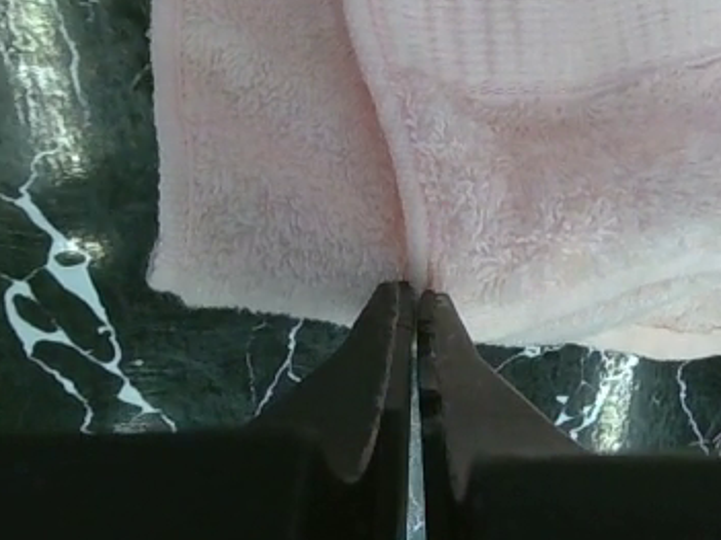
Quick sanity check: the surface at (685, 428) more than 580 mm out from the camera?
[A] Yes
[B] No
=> [B] No
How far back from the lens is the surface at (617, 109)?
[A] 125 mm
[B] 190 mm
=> [B] 190 mm
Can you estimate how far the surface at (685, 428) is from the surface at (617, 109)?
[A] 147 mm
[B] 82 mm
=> [A] 147 mm
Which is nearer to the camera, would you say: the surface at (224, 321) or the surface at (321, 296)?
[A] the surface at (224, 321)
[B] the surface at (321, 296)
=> [B] the surface at (321, 296)
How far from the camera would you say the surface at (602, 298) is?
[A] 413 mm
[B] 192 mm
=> [B] 192 mm
